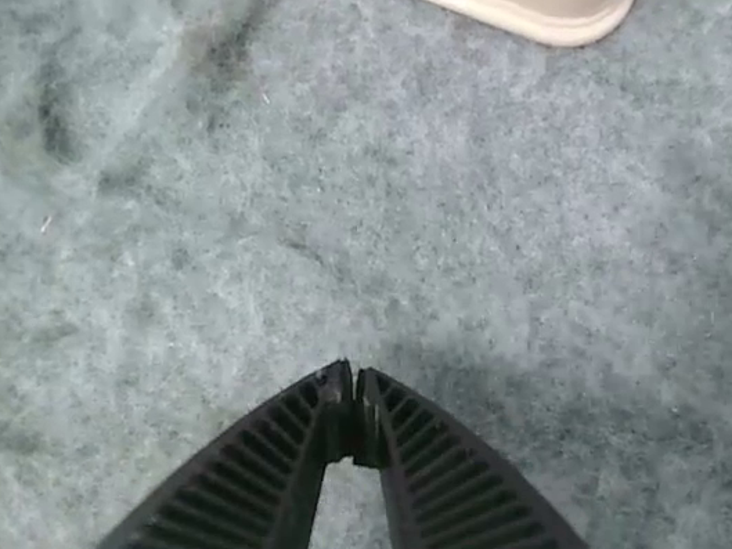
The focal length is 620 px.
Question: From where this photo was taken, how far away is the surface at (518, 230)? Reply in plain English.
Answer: Relative to the camera, the surface at (518, 230) sits at a depth of 15.3cm.

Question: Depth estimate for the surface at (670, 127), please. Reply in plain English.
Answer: Seen from the camera, the surface at (670, 127) lies at a depth of 15.6cm.

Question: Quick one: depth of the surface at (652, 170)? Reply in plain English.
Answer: The distance from the camera to the surface at (652, 170) is 15.4cm.

